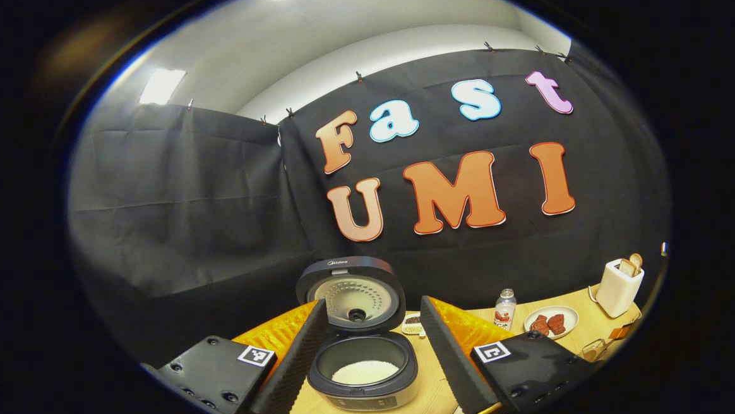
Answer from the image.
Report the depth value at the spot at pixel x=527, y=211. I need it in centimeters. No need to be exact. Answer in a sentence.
The range from the camera to the spot at pixel x=527, y=211 is 52 cm.

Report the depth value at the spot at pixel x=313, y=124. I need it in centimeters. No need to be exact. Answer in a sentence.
The range from the camera to the spot at pixel x=313, y=124 is 111 cm.

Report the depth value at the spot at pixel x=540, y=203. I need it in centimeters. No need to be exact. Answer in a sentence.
The range from the camera to the spot at pixel x=540, y=203 is 49 cm.

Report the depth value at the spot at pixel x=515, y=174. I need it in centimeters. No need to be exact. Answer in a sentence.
The range from the camera to the spot at pixel x=515, y=174 is 55 cm.

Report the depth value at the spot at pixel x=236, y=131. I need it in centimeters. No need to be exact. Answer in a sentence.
The range from the camera to the spot at pixel x=236, y=131 is 95 cm.

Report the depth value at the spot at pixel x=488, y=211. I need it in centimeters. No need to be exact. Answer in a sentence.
The range from the camera to the spot at pixel x=488, y=211 is 61 cm.

